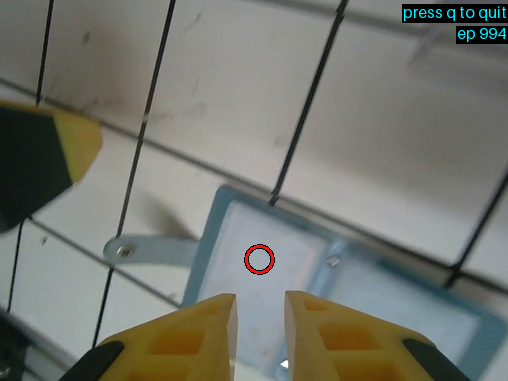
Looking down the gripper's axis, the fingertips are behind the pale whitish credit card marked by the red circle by 3.2 inches.
